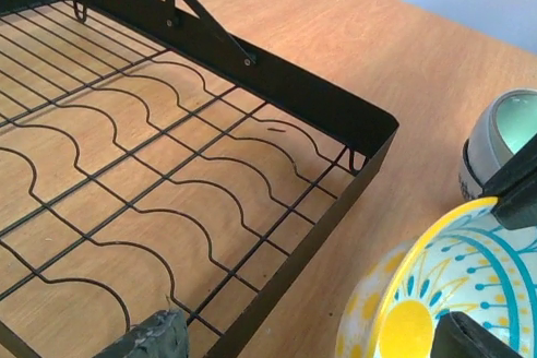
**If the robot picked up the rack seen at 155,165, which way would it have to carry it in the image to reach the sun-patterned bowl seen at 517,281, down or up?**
down

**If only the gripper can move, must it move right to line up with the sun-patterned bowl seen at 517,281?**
Yes

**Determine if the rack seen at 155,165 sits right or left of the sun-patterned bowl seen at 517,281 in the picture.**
left

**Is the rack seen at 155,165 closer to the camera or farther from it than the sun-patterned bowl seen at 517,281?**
farther

